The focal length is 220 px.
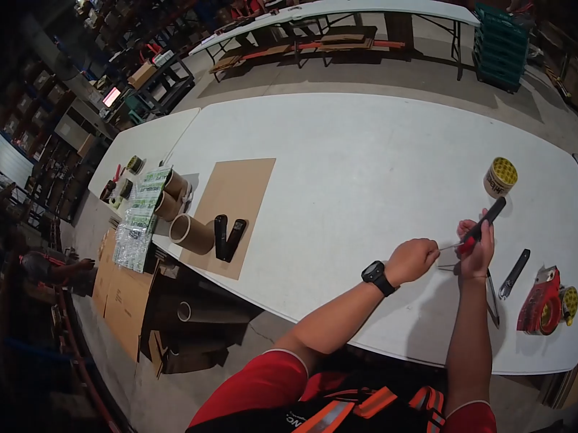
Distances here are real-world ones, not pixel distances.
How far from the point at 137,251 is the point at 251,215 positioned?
1.880ft

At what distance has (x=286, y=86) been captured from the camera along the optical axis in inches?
90.53

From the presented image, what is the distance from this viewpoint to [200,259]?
61.9 cm

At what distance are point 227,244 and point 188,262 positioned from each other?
16.3cm

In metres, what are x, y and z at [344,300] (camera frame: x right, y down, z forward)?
(0.099, 0.151, 0.370)

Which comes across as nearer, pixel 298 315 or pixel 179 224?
pixel 298 315

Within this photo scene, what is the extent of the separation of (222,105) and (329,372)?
1.143 m

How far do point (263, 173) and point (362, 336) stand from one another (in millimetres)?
517

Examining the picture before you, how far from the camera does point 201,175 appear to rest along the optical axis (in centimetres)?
78.2

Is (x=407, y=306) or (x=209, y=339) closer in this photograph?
(x=407, y=306)

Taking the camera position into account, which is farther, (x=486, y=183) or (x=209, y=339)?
(x=209, y=339)

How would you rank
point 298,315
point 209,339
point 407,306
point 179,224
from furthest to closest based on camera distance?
1. point 209,339
2. point 179,224
3. point 298,315
4. point 407,306

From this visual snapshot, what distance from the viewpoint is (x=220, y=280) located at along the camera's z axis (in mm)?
558

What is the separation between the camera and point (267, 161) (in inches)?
26.76

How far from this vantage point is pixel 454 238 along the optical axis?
0.385m

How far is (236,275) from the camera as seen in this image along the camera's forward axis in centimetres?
54.8

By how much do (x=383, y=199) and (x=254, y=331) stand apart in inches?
45.01

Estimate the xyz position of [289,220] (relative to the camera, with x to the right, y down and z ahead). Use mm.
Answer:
(1, 11, 551)

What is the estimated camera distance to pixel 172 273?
1.739 m

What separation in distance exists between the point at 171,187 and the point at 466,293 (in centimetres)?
86.6

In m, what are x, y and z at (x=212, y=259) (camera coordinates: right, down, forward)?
(-0.221, 0.124, 0.603)

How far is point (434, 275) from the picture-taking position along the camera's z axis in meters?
0.378

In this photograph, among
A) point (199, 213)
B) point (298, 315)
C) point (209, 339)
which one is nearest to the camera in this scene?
point (298, 315)
